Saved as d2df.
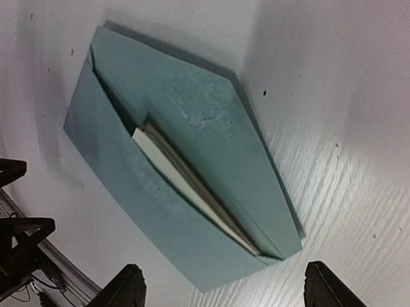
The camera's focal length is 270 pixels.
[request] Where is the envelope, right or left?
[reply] left
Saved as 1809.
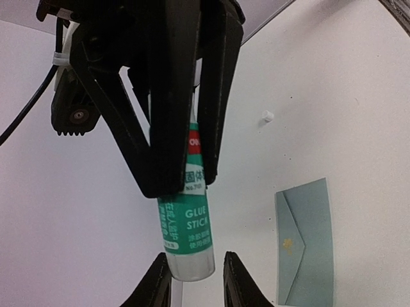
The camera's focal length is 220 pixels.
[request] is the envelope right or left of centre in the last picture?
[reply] right
